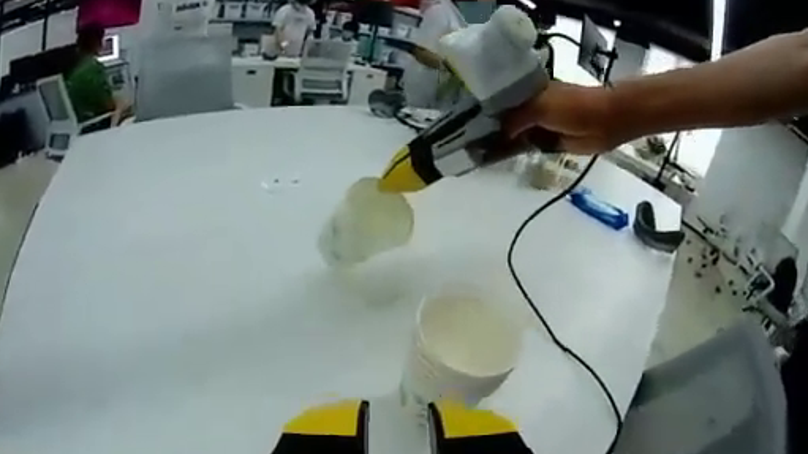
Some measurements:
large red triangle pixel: not found
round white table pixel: (152, 293)
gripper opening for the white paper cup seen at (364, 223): 0.070 m
